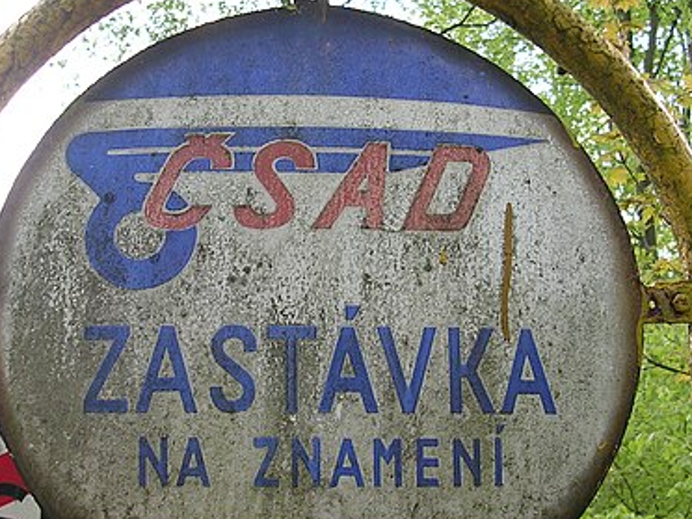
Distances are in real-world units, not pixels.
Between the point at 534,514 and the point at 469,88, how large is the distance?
0.46 meters

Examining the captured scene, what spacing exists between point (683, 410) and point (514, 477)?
3332mm

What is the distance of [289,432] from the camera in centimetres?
105

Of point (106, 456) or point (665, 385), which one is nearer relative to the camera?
point (106, 456)

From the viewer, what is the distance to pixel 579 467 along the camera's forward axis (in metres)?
1.06

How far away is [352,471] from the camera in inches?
41.1

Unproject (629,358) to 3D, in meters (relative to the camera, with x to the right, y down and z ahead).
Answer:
(0.29, 0.10, 1.08)

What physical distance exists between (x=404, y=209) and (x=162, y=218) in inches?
10.1

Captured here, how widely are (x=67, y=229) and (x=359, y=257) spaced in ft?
1.01

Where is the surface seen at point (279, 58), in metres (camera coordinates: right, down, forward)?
(-0.07, -0.22, 1.15)

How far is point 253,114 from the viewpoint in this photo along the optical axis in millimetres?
1132

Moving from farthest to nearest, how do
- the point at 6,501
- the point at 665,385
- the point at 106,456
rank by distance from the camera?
the point at 665,385 → the point at 6,501 → the point at 106,456

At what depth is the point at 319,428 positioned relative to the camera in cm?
105

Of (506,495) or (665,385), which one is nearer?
(506,495)

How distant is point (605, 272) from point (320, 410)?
0.33 m

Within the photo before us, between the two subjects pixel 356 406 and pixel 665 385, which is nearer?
pixel 356 406

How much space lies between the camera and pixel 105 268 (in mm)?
1077

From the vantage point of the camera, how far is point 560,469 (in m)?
1.06

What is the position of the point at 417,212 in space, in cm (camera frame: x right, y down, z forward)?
(8, -5, 111)

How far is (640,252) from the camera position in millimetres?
4558

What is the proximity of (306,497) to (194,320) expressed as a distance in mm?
213

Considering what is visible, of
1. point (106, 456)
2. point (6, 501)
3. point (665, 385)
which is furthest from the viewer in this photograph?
point (665, 385)

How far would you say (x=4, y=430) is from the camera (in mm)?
1045
